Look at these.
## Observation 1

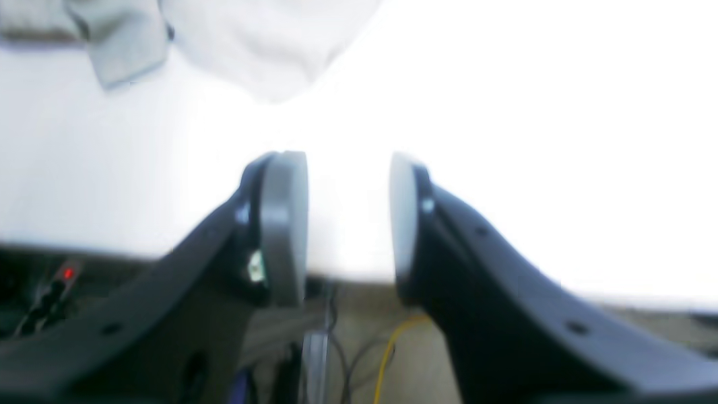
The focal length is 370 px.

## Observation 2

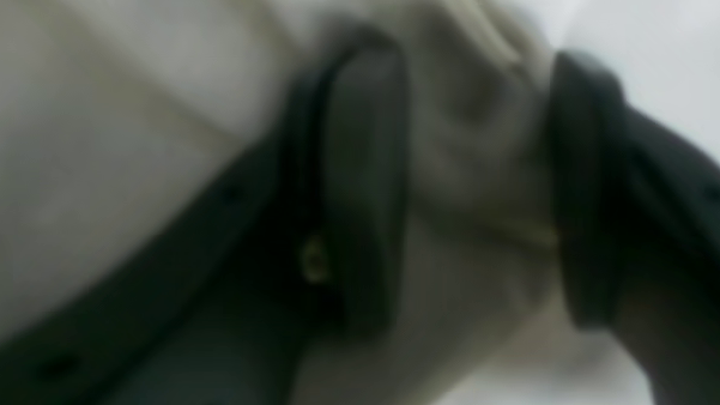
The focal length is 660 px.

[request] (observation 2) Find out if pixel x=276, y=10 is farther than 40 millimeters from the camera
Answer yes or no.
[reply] Yes
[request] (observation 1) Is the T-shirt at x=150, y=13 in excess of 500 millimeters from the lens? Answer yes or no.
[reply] No
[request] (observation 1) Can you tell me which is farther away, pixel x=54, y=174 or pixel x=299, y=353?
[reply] Pixel x=299, y=353
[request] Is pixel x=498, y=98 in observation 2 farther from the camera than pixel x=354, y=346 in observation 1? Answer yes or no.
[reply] No
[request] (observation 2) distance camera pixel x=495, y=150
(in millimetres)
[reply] 98 millimeters
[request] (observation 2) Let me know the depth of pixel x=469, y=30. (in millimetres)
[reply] 97 millimeters
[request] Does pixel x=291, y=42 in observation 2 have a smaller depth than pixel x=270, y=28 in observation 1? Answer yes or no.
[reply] Yes
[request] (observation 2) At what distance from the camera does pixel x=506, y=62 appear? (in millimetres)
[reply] 97 millimeters
